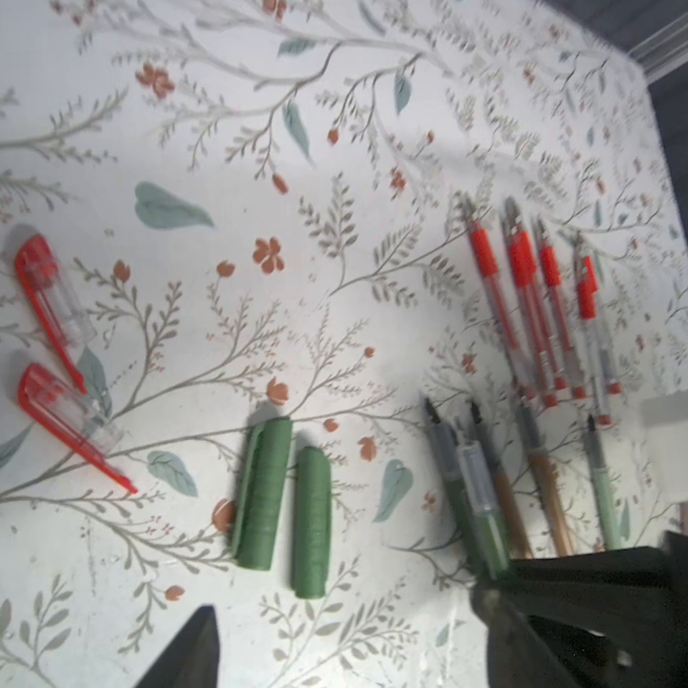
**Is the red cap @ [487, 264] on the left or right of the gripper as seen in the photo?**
right

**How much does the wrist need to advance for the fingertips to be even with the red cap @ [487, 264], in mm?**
~241 millimetres

